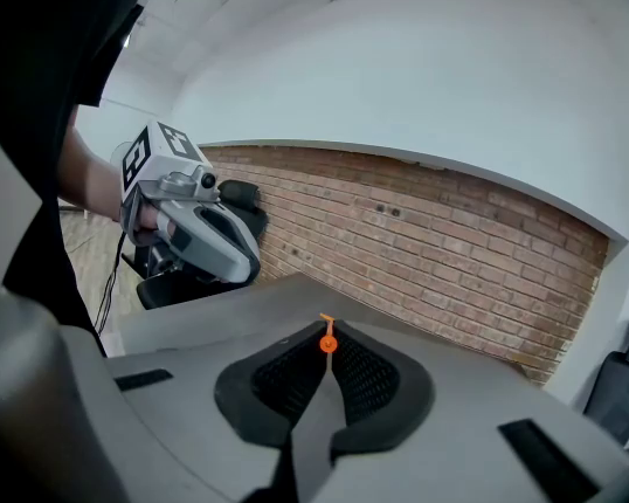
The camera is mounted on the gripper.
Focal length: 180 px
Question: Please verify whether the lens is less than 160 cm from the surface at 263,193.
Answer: Yes

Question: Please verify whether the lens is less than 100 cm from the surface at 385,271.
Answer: Yes

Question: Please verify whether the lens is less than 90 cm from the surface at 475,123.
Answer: Yes

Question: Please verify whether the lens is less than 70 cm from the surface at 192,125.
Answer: No

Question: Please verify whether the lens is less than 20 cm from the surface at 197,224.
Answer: Yes

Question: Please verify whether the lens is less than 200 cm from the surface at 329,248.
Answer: Yes

